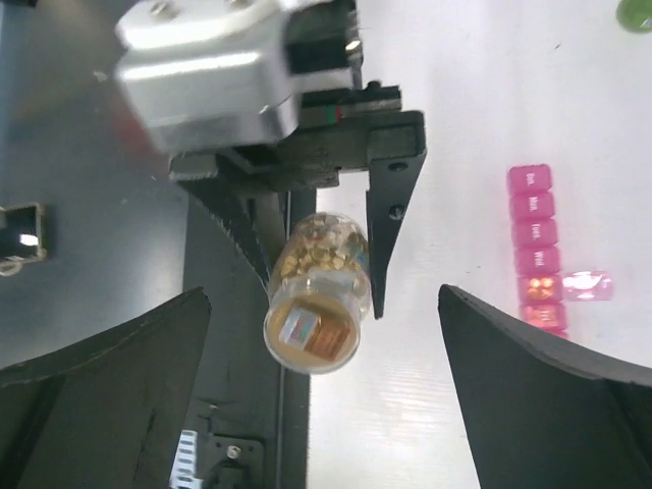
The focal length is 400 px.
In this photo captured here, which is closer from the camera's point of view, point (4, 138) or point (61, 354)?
point (61, 354)

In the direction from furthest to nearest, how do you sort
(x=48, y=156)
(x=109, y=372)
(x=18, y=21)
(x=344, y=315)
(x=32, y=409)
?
(x=18, y=21) > (x=48, y=156) > (x=344, y=315) > (x=109, y=372) > (x=32, y=409)

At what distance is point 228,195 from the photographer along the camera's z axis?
0.170 metres

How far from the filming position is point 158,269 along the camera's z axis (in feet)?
1.634

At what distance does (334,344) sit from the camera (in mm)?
161

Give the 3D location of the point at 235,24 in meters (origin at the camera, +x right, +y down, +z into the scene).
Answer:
(-0.022, -0.053, 0.094)

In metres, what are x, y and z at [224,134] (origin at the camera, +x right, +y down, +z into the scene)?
(-0.028, -0.031, 0.107)

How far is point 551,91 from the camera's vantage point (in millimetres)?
435

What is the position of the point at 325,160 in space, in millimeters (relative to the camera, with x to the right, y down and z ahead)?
(-1, -44, 194)

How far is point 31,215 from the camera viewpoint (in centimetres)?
52.4

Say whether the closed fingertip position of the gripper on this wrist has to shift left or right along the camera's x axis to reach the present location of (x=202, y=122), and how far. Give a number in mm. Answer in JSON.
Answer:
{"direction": "left", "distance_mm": 31}

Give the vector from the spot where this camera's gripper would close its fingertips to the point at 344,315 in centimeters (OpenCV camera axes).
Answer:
(0.8, 0.9, 0.9)

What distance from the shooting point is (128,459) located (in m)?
0.090

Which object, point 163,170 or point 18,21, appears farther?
point 18,21

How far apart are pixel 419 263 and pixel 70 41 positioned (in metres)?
0.580

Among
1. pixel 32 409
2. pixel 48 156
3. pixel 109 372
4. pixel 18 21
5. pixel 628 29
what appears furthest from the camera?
pixel 18 21

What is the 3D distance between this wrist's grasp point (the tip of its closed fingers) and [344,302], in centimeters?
1.5

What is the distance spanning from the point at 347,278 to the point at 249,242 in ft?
0.172

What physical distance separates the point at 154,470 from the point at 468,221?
40.0 cm

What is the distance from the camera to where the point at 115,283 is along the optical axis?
507mm

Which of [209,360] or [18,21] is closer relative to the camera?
[209,360]

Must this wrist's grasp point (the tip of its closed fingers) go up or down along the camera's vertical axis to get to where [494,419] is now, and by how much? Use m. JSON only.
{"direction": "down", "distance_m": 0.026}

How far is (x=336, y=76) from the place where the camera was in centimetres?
10.7

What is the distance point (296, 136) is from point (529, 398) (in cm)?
12.7

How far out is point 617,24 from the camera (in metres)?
0.431

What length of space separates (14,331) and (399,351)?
19.90 inches

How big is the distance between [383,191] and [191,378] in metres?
0.106
